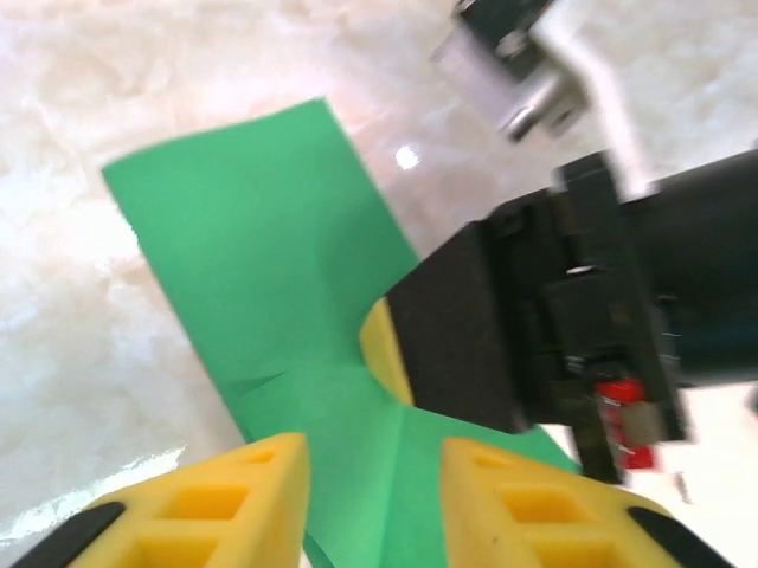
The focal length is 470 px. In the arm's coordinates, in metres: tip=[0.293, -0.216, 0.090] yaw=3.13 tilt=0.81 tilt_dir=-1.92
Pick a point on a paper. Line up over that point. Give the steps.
Paper: pixel (261, 259)
Spot straight below the gripper: (301, 444)
Gap right in the picture: about -0.019 m
Gap up in the picture: about 0.068 m
Picture right, in the arm's axes = (cos(yaw), sin(yaw)) = (cos(3.13), sin(3.13)) = (-1.000, 0.012)
Picture up, in the arm's axes = (-sin(yaw), cos(yaw)) = (-0.012, -1.000)
Move = gap right * picture right + gap up * picture up = -0.019 * (-1.000, 0.012) + 0.068 * (-0.012, -1.000) = (0.018, -0.068) m
New position = tip + move = (0.293, -0.216) + (0.018, -0.068) = (0.311, -0.284) m
Distance to move = sqrt(0.018^2 + (-0.068)^2) = 0.070 m
Lined up already (within 0.02 m)? 0.070 >= 0.02, so no
